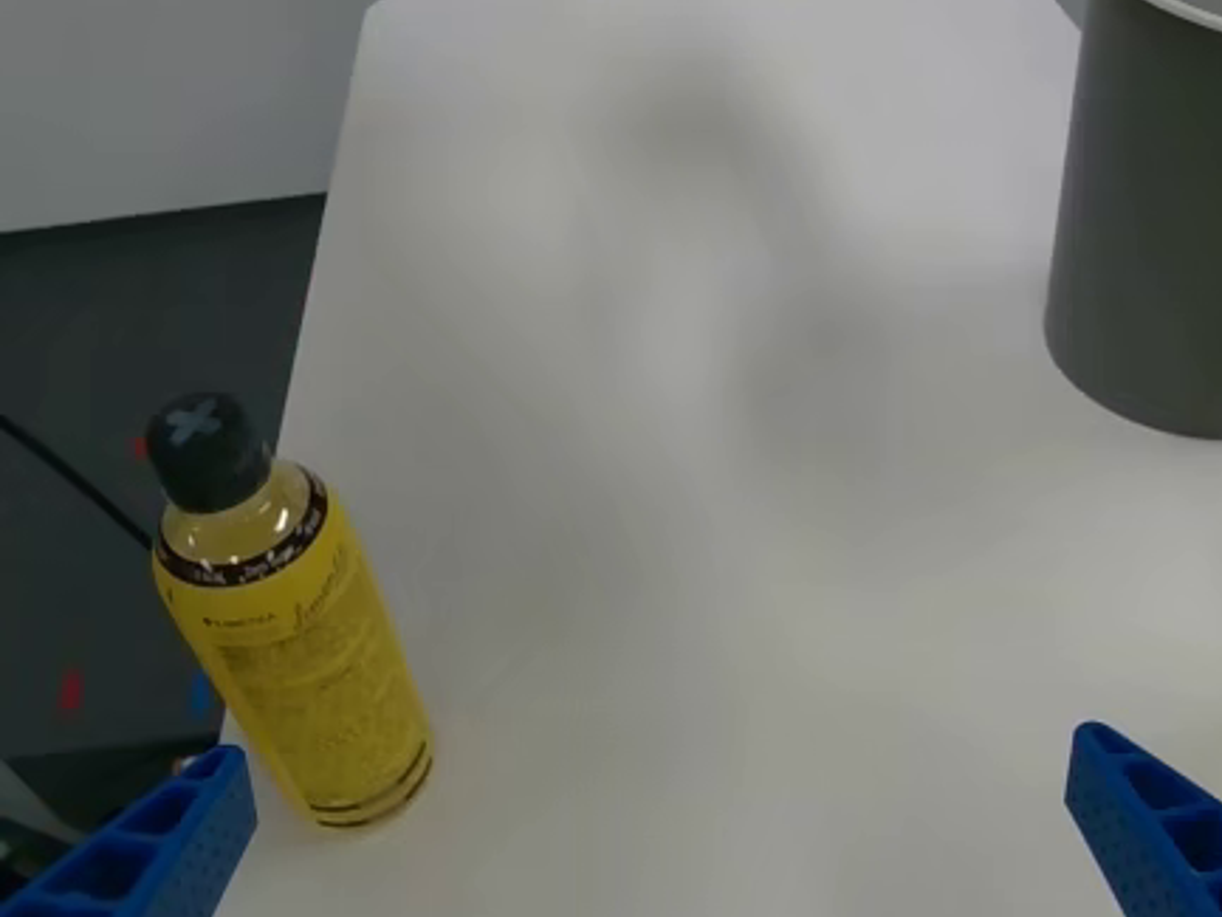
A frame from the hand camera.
The real width of the bottle @ (280, 650) is roughly 61mm.
Of the gray bin @ (1200, 213) and the bottle @ (280, 650), the one with the larger depth is the gray bin.
